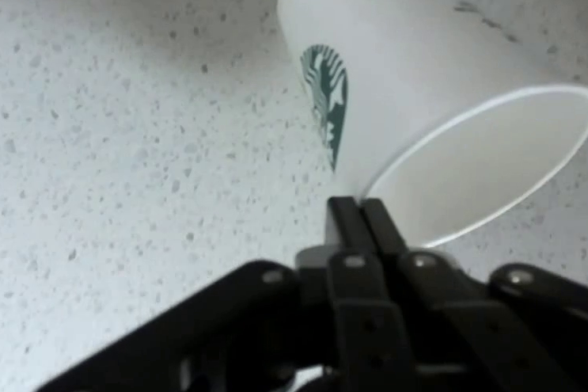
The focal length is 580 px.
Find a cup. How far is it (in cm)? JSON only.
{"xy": [410, 65], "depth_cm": 15.7}
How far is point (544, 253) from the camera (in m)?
0.277
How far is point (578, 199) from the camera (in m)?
0.278
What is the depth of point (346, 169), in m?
0.168
